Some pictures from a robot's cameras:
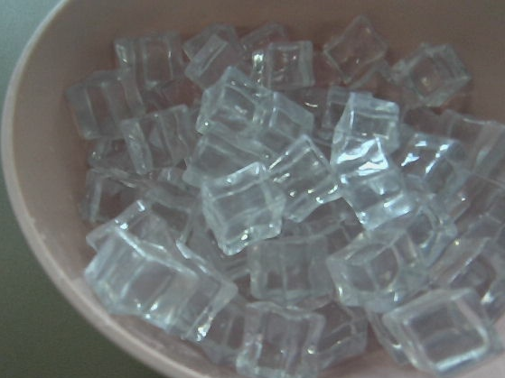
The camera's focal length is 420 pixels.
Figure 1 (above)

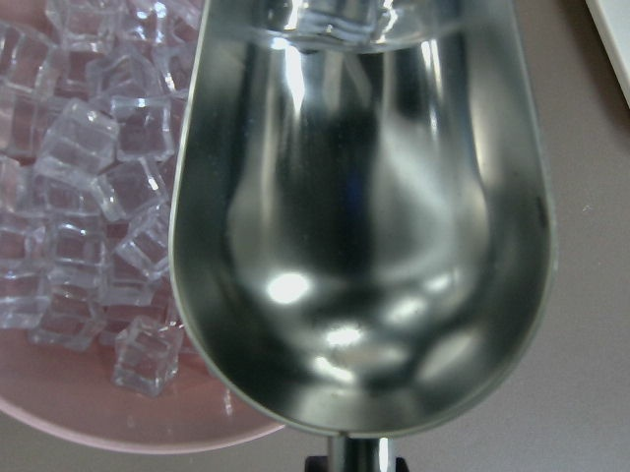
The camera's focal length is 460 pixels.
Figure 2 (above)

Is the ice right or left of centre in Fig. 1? right
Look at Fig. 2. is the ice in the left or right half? left
